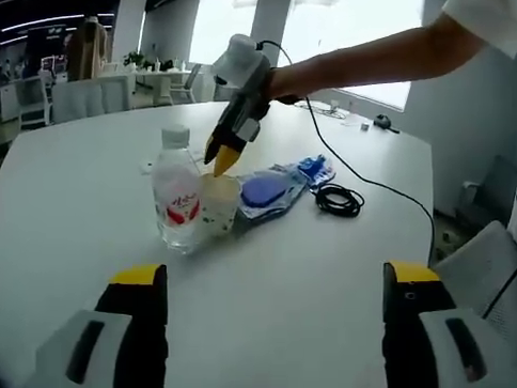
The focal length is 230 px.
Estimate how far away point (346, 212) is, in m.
0.450
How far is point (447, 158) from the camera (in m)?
1.884
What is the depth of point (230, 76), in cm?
29.0
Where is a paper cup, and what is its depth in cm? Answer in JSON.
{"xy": [220, 190], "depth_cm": 31.2}
